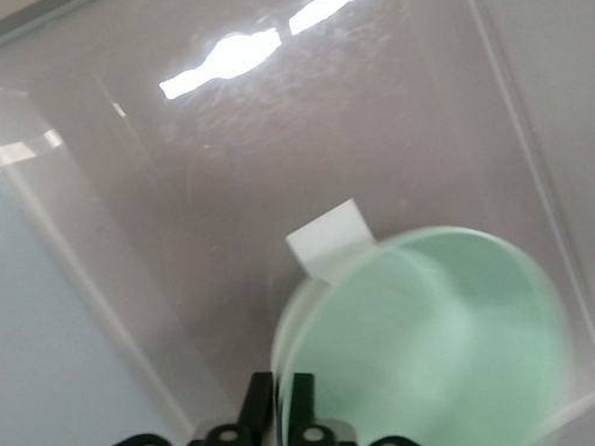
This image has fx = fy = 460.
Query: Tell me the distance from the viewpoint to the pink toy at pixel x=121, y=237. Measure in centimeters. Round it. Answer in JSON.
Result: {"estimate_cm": null}
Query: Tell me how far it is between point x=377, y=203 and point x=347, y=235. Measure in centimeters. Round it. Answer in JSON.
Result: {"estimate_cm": 2}
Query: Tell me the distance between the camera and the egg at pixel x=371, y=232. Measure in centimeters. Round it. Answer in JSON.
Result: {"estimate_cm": null}
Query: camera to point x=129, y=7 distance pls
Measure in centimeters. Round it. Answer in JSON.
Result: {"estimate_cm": 18}
